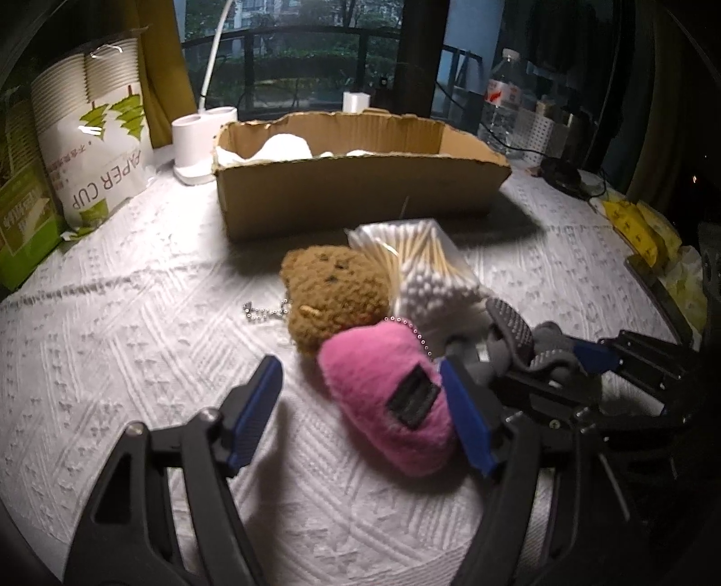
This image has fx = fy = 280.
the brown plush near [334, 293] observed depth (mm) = 133
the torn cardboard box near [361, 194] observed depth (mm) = 198
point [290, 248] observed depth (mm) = 198
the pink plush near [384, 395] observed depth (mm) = 99
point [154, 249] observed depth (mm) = 184
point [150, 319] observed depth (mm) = 141
